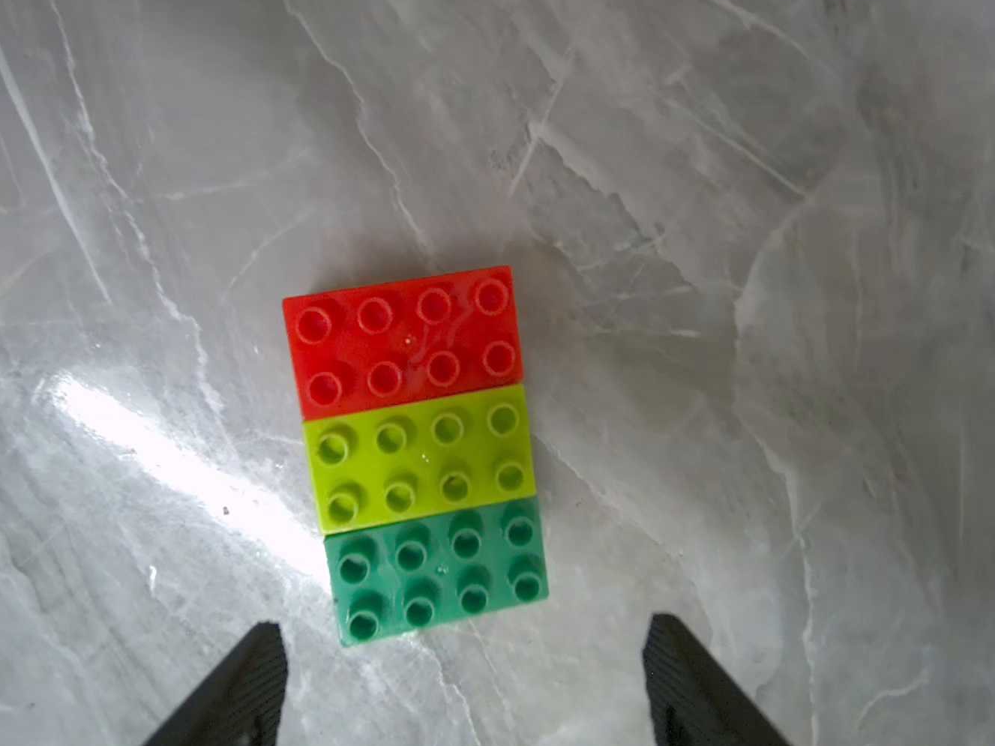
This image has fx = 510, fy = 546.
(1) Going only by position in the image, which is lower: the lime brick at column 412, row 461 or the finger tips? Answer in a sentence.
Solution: In the image, the finger tips appear lower than the lime brick at column 412, row 461.
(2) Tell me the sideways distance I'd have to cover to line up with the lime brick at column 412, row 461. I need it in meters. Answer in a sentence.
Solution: The left/right displacement of the lime brick at column 412, row 461 relative to the tool tip is 0.012 meters to the left.
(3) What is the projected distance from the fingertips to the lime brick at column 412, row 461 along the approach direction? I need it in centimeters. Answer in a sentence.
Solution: The gripper's remaining advance to be level with the lime brick at column 412, row 461 is 5.5 centimeters.
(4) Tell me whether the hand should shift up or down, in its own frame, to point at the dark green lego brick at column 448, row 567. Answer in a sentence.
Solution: To aim directly at the dark green lego brick at column 448, row 567, the end effector must shift, in its own frame, down.
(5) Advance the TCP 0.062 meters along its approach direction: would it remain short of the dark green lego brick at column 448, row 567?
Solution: no
